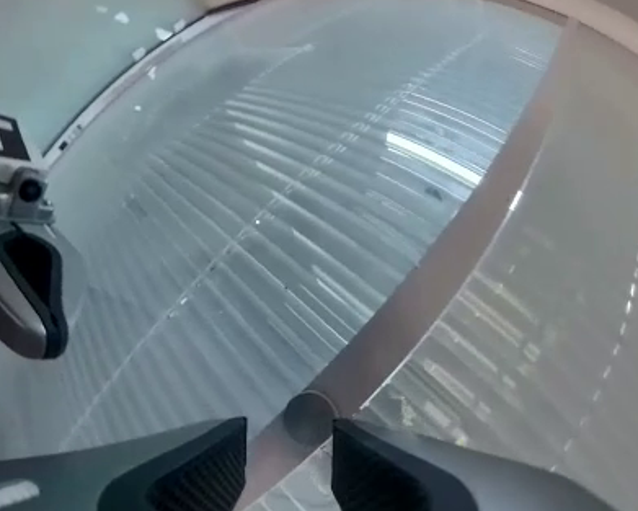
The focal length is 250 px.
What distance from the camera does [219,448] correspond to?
0.207 feet

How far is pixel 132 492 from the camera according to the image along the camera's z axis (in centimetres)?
2.9

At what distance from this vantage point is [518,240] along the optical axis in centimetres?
17.5

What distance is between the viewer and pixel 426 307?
0.16m

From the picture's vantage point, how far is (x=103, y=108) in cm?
56.9

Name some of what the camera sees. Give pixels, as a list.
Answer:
- small round metal knob [309, 418]

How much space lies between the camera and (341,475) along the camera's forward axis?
7.0 centimetres

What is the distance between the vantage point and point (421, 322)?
152mm
